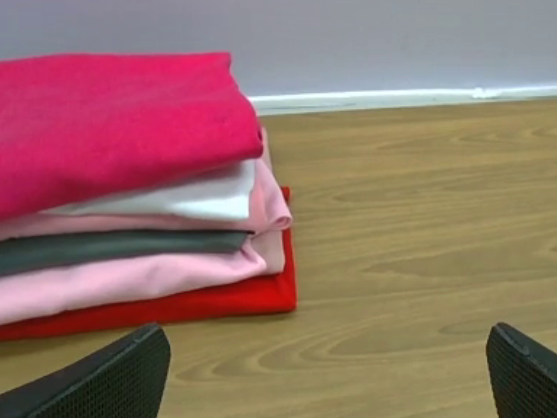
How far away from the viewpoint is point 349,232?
0.539 meters

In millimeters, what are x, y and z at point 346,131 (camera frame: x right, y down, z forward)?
(78, -86, 645)

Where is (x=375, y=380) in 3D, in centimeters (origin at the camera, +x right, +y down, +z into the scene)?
(7.6, 13.4, 43.1)

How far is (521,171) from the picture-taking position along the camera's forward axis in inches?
23.61

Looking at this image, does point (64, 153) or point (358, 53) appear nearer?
point (64, 153)

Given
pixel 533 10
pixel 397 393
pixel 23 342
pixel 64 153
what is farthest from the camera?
pixel 533 10

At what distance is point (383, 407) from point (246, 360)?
113mm

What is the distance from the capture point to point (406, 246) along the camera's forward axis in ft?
1.726

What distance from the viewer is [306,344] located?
0.455 m

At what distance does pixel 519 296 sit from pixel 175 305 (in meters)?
0.298

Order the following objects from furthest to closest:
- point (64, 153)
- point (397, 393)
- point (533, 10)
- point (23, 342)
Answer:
point (533, 10) → point (23, 342) → point (397, 393) → point (64, 153)

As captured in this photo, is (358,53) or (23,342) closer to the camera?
(23,342)

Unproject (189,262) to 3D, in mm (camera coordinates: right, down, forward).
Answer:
(-66, 41, 440)

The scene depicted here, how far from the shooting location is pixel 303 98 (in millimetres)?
684

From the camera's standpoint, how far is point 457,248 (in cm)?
52.4

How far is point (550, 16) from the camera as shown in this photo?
25.55 inches

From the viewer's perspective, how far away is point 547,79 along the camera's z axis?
70.8 centimetres

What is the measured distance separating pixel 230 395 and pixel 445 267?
0.225m

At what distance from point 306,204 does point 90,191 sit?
0.746 ft

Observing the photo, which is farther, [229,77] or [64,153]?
[229,77]

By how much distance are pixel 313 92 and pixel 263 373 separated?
0.371 meters

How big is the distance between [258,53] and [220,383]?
0.376 metres

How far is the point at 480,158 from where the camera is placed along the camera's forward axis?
0.613m
